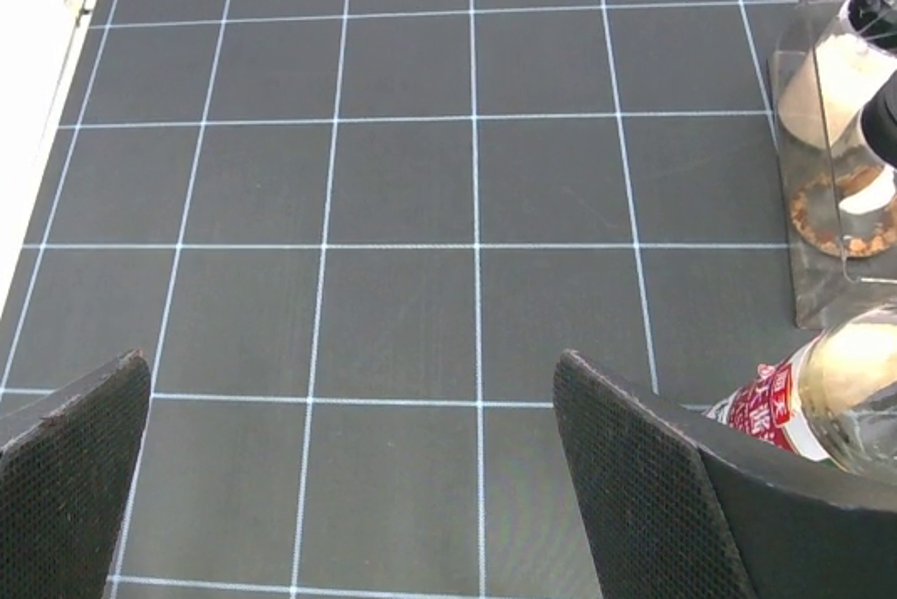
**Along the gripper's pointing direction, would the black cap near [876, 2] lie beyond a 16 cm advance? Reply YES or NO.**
YES

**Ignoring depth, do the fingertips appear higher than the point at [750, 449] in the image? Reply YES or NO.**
YES.

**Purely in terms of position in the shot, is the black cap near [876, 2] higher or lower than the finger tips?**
Higher.

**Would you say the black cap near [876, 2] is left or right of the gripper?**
Right.

